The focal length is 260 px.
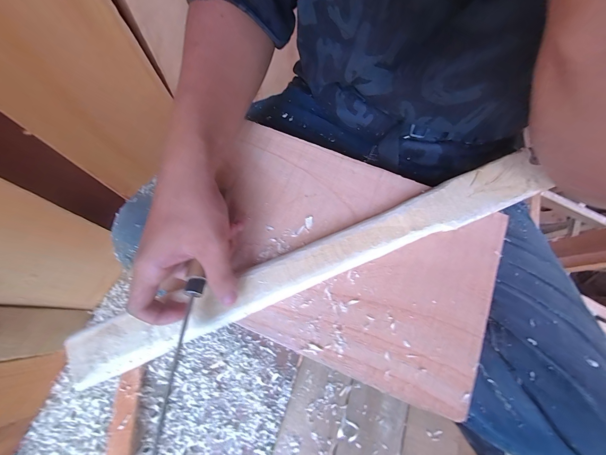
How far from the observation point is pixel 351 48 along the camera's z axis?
0.791ft

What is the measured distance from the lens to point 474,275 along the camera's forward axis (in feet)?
0.833

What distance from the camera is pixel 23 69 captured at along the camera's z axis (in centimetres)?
23.3

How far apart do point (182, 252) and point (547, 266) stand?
0.364 meters

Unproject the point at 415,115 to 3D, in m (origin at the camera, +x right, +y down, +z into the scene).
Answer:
(0.118, -0.117, 0.272)

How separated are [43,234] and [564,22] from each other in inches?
17.38

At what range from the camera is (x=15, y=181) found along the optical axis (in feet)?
0.856

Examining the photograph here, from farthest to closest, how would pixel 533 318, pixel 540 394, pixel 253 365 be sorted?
1. pixel 253 365
2. pixel 533 318
3. pixel 540 394

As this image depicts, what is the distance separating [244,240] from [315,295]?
8.9 centimetres

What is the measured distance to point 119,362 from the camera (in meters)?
0.218

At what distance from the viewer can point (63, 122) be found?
0.278 meters

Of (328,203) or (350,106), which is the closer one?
(328,203)

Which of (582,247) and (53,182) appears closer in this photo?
(53,182)

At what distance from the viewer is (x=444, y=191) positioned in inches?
10.33

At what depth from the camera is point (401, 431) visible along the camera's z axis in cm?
39.6

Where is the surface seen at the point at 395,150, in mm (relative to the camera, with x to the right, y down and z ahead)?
(107, -89, 299)

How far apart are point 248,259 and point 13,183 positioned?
0.245 meters

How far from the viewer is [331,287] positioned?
247 millimetres

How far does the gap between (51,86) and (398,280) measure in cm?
39.3

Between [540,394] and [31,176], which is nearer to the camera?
[540,394]

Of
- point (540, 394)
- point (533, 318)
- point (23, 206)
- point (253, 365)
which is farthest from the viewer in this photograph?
point (253, 365)

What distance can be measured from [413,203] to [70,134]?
37.7 centimetres

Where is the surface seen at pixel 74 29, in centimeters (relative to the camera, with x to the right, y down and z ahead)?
(-23.1, -20.0, 26.2)
